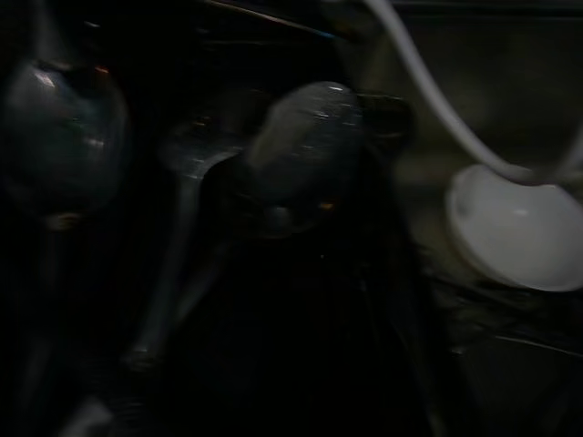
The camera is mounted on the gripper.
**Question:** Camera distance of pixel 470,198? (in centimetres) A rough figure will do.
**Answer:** 42 cm.

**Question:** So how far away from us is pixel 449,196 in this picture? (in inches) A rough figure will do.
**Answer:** 16 in.

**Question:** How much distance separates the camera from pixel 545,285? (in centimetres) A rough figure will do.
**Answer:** 36 cm.

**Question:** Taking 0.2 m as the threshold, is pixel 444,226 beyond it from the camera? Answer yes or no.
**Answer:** Yes.

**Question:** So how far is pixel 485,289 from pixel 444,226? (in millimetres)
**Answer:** 77 mm.

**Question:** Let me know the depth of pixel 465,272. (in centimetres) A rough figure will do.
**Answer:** 38 cm.

